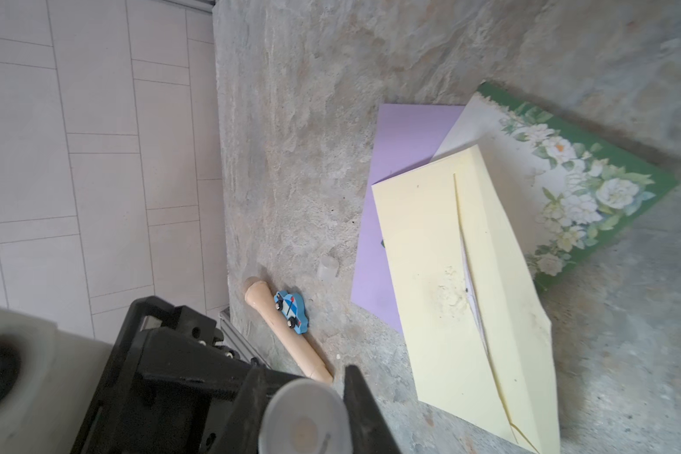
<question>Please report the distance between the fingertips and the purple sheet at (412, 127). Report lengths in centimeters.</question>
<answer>roughly 25.0 centimeters</answer>
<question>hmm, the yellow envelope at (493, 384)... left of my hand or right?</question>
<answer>right</answer>
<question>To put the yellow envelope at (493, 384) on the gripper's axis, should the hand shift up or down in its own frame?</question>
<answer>down</answer>
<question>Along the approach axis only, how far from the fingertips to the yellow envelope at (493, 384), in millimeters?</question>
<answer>roughly 91 millimeters</answer>
